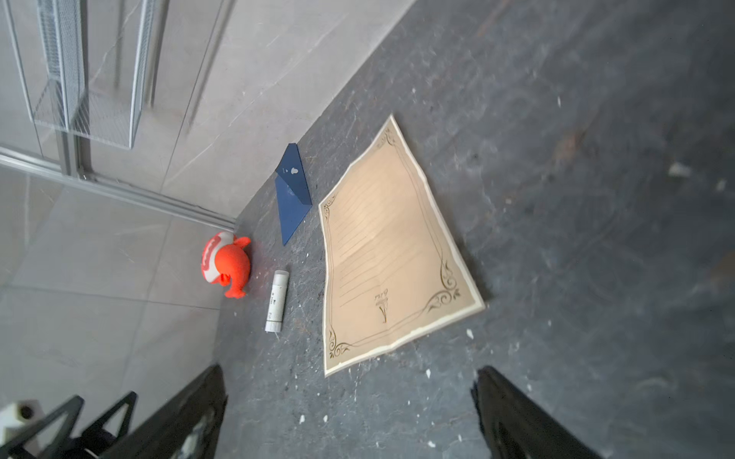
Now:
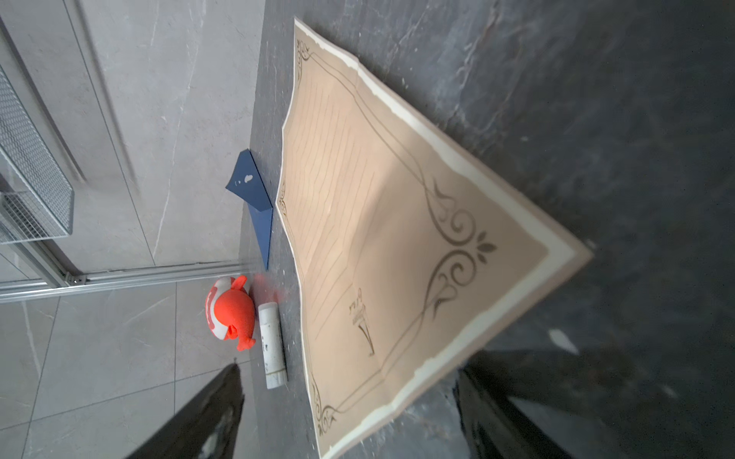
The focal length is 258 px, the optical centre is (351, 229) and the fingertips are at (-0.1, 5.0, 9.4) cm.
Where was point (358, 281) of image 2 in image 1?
[387, 285]
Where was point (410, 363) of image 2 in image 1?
[410, 328]
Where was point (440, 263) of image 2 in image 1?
[437, 293]
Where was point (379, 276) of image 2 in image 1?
[404, 289]
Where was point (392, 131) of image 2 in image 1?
[435, 229]
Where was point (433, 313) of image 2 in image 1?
[428, 311]
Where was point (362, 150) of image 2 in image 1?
[412, 225]
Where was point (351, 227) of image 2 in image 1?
[391, 257]
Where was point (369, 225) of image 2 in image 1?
[405, 263]
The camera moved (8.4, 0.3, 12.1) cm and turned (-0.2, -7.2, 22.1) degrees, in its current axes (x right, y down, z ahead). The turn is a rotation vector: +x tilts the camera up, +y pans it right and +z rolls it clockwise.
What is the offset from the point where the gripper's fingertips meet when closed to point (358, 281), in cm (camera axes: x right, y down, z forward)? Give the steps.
Match in image 1: (387, 285)
Lens distortion: small
With the camera's turn undone = (387, 285) rotated by (0.2, 7.2, -22.1) degrees = (439, 261)
Shift in x = 439 - 358 = 81 px
Pixels from centre = 439 - 351 = 88 px
Depth = (focal length · move right - pixels from centre · move ahead) / shift = (258 · 8.4 - 88 · 12.1) / 81 = (2167.2 - 1064.8) / 81 = 1102.4 / 81 = 13.6 cm
Right of the camera ≈ 0.4 cm
Down from the camera ≈ 2.6 cm
From the fingertips = (right, down, depth) - fingertips = (0.4, 2.6, 13.6) - (-0.1, 5.0, 9.4) = (0.5, -2.4, 4.2) cm
Between the fingers? no
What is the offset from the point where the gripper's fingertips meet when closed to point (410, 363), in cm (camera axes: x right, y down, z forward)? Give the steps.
Match in image 1: (410, 328)
Lens distortion: small
With the camera's turn undone = (410, 328) rotated by (0.2, 7.2, -22.1) degrees = (479, 294)
Shift in x = 479 - 410 = 69 px
Pixels from centre = 479 - 351 = 128 px
Depth = (focal length · move right - pixels from centre · move ahead) / shift = (258 · 8.4 - 128 · 12.1) / 69 = (2167.2 - 1548.8) / 69 = 618.4 / 69 = 9.0 cm
Right of the camera ≈ 2.1 cm
Down from the camera ≈ 4.4 cm
From the fingertips = (right, down, depth) - fingertips = (2.1, 4.4, 9.0) - (-0.1, 5.0, 9.4) = (2.2, -0.6, -0.4) cm
Between the fingers? maybe
